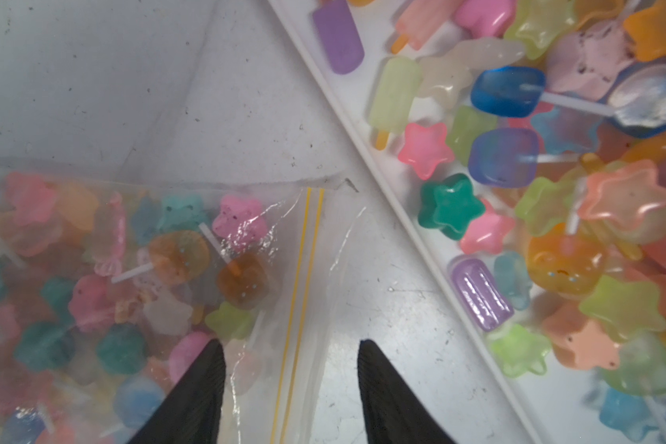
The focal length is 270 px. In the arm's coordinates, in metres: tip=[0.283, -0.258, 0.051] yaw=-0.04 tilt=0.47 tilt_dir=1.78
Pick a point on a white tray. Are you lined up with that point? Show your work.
White tray: pixel (557, 416)
Spot straight below the gripper: (304, 316)
Gap right in the image ≈ 0.109 m
Gap up in the image ≈ -0.036 m
Image right, in the arm's axes = (cos(yaw), sin(yaw)) = (cos(-0.04), sin(-0.04)) = (0.999, -0.040)
Image up, in the arm's axes = (-sin(yaw), cos(yaw)) = (0.040, 0.999)
Move = gap right × image right + gap up × image up = 0.109 × (0.999, -0.040) + (-0.036) × (0.040, 0.999) = (0.107, -0.040) m
Goal = tip + move = (0.283, -0.258) + (0.107, -0.040) = (0.390, -0.298) m
Length of the move = √(0.107² + (-0.040)²) = 0.114 m
Lined up (within 0.02 m)? 0.114 ≥ 0.02, so no
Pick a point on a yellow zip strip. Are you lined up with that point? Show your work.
Yellow zip strip: pixel (310, 271)
Spot straight below the gripper: (304, 316)
Gap right in the image ≈ 0.002 m
Gap up in the image ≈ 0.021 m
Image right, in the arm's axes = (cos(yaw), sin(yaw)) = (cos(-0.04), sin(-0.04)) = (0.999, -0.040)
Image up, in the arm's axes = (-sin(yaw), cos(yaw)) = (0.040, 0.999)
Move = gap right × image right + gap up × image up = 0.002 × (0.999, -0.040) + 0.021 × (0.040, 0.999) = (0.003, 0.021) m
Goal = tip + move = (0.283, -0.258) + (0.003, 0.021) = (0.286, -0.237) m
Length of the move = √(0.003² + 0.021²) = 0.021 m
Lined up (within 0.02 m)? 0.021 ≥ 0.02, so no
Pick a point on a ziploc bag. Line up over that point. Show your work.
Ziploc bag: pixel (91, 279)
Spot straight below the gripper: (304, 316)
Gap right in the image ≈ -0.094 m
Gap up in the image ≈ 0.019 m
Image right, in the arm's axes = (cos(yaw), sin(yaw)) = (cos(-0.04), sin(-0.04)) = (0.999, -0.040)
Image up, in the arm's axes = (-sin(yaw), cos(yaw)) = (0.040, 0.999)
Move = gap right × image right + gap up × image up = -0.094 × (0.999, -0.040) + 0.019 × (0.040, 0.999) = (-0.093, 0.023) m
Goal = tip + move = (0.283, -0.258) + (-0.093, 0.023) = (0.190, -0.235) m
Length of the move = √((-0.093)² + 0.023²) = 0.096 m
Already lined up (within 0.02 m)? 0.096 ≥ 0.02, so no
